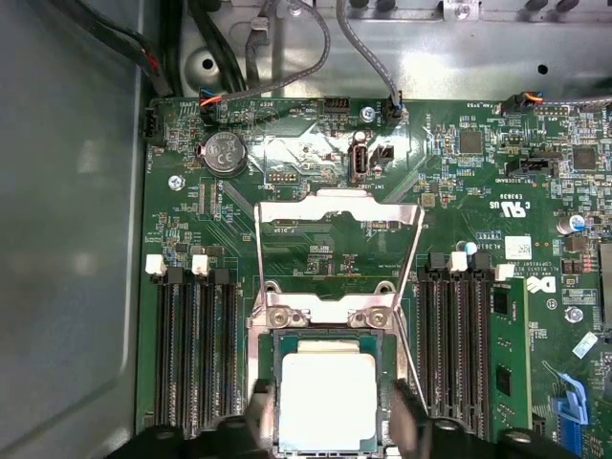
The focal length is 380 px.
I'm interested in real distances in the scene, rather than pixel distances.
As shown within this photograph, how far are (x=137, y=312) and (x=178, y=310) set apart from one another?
0.069ft

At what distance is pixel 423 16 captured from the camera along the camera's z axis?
0.684 feet

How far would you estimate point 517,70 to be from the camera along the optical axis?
0.207 m

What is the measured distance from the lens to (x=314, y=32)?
207 mm

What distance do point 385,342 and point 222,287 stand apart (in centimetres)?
8.1

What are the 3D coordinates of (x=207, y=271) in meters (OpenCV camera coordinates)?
(-0.043, 0.016, 0.165)

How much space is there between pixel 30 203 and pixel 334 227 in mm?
121

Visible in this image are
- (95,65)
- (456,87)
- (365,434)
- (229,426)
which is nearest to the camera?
(229,426)

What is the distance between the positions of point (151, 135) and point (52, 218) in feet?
0.236

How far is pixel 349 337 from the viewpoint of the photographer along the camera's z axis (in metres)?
0.175

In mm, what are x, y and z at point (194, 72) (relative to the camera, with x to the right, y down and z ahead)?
(-60, -89, 206)

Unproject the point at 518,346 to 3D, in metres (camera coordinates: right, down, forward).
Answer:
(0.088, 0.046, 0.154)

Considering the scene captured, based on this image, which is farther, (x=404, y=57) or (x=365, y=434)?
(x=404, y=57)

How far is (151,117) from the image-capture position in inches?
7.06

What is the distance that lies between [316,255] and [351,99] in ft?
0.265

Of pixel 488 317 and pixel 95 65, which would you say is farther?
pixel 488 317

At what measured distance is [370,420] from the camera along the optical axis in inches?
6.73

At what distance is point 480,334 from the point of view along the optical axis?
0.580 ft

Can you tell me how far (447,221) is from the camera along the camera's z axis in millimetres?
186

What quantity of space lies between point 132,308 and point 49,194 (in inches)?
2.88

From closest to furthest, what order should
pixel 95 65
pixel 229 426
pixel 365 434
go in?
pixel 229 426 → pixel 95 65 → pixel 365 434

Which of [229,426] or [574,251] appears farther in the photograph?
[574,251]

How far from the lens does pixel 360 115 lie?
0.190 m
